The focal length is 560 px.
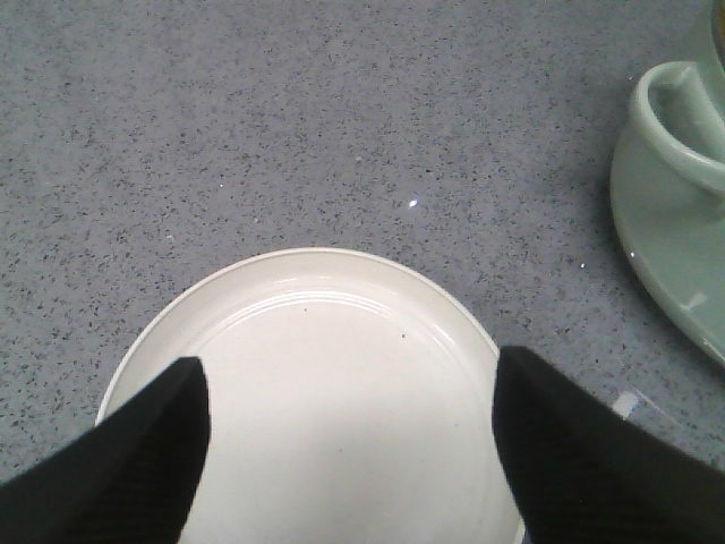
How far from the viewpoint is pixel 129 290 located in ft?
1.069

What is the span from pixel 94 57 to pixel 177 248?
205 mm

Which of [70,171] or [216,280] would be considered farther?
[70,171]

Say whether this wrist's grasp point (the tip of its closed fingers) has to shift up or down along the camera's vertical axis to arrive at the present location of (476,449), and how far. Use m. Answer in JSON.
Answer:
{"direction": "down", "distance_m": 0.064}

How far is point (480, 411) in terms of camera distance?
0.273m

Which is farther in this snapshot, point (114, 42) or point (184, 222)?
point (114, 42)

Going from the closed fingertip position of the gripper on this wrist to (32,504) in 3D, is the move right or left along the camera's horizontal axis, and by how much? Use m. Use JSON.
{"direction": "left", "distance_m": 0.037}

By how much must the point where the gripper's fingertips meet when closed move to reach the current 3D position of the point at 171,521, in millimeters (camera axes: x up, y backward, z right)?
(-16, 23, -31)

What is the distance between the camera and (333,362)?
0.297m

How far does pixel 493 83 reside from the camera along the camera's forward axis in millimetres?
432

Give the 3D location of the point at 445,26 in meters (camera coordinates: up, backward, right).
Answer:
(0.185, -0.473, 0.080)

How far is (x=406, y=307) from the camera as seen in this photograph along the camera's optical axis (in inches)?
11.96

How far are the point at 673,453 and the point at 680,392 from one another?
25.5cm

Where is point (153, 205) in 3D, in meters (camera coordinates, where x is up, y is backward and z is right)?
(0.028, -0.361, -0.125)

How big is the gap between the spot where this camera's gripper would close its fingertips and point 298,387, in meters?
0.176

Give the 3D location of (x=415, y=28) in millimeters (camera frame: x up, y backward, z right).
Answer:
(183, -472, 55)

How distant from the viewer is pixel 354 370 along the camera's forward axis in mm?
295

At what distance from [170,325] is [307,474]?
3.92 inches

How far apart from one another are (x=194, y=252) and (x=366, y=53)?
0.221 meters

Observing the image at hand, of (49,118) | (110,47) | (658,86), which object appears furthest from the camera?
(110,47)

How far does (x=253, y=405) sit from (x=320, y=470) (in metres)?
0.046

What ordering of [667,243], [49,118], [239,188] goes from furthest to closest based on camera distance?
[49,118], [239,188], [667,243]

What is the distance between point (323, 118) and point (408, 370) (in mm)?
201

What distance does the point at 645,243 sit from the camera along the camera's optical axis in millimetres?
291

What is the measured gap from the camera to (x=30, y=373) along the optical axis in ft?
0.980

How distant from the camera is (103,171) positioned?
1.237ft

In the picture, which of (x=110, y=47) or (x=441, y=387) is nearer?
(x=441, y=387)
